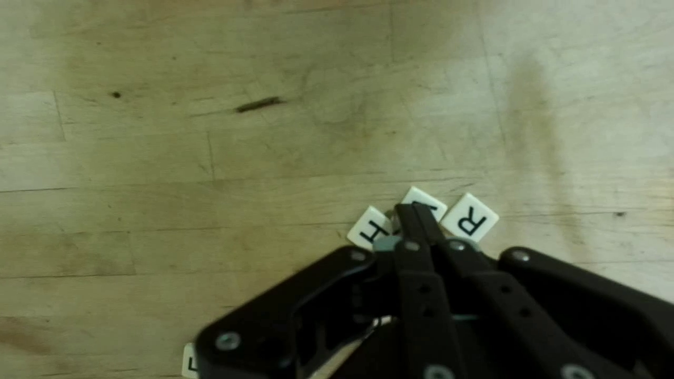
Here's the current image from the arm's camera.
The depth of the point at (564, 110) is 6.4 inches.
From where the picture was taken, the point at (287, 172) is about 7.1 inches away.
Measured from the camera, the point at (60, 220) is 7.8 inches away.
